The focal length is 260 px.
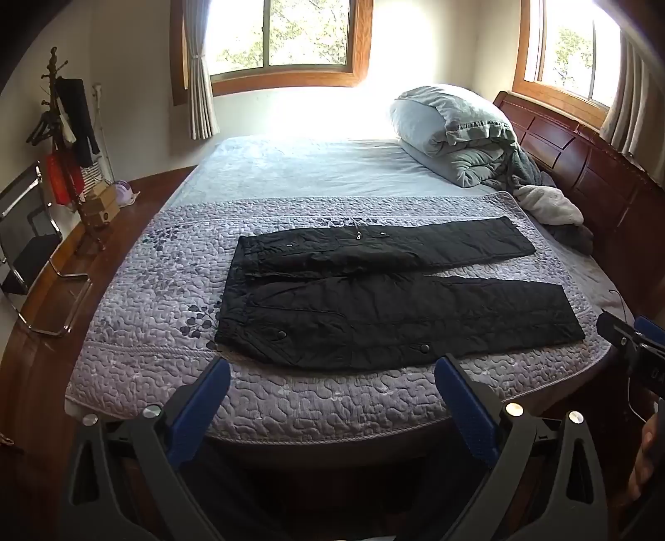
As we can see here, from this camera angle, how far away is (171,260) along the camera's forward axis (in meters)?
0.603

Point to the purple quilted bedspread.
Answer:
(166, 300)

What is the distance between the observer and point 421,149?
3.612 feet

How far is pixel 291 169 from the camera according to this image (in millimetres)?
1102

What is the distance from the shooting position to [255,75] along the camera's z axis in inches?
59.66

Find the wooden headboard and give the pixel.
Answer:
[603,175]

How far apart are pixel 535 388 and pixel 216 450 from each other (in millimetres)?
660

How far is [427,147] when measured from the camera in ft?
3.442

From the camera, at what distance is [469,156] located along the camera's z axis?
0.998 meters

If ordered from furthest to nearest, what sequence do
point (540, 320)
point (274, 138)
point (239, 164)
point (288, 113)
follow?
point (288, 113) > point (274, 138) > point (239, 164) > point (540, 320)

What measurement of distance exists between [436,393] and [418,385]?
3.6 centimetres

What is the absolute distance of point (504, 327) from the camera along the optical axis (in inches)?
19.19

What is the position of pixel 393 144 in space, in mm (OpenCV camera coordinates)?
(391, -878, 1422)

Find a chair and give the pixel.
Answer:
(29, 233)

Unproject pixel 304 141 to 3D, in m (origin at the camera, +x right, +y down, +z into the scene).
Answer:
(-0.171, -0.871, 1.401)

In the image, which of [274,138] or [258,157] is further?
[274,138]

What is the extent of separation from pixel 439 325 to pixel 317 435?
0.321m

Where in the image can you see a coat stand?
(53,91)

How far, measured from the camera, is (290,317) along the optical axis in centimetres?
47.5

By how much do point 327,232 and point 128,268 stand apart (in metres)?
0.612

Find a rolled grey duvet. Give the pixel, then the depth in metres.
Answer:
[453,129], 0.917 metres

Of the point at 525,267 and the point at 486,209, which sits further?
the point at 486,209
